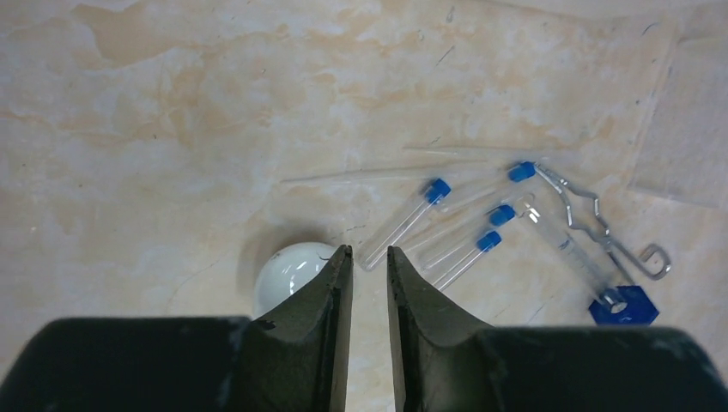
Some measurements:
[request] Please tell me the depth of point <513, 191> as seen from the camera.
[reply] 296 mm.
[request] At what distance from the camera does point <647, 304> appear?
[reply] 330 mm.
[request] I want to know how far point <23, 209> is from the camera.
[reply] 188 mm.
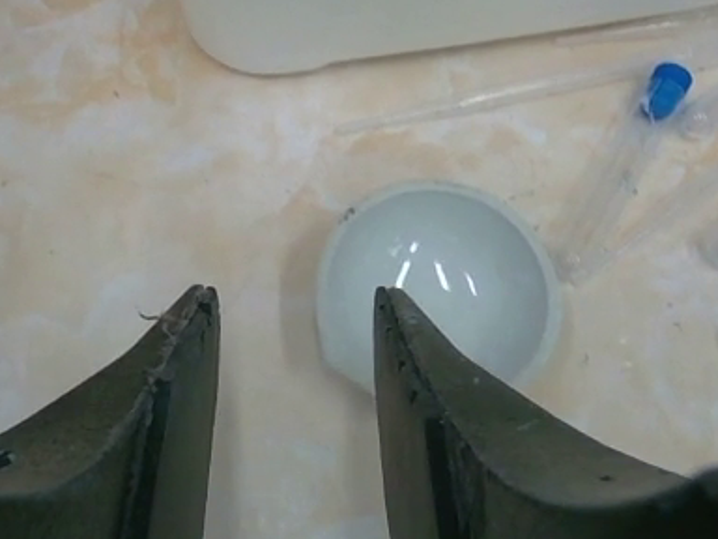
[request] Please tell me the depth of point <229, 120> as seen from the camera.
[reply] 259 mm.
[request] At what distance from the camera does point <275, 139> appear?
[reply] 257 mm.
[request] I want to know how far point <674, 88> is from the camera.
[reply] 263 mm.
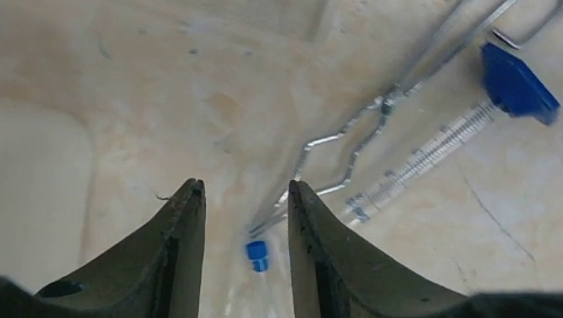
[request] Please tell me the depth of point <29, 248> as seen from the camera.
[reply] 328 mm.
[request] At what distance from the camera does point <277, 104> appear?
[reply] 315 mm.
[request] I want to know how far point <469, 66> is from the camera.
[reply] 311 mm.
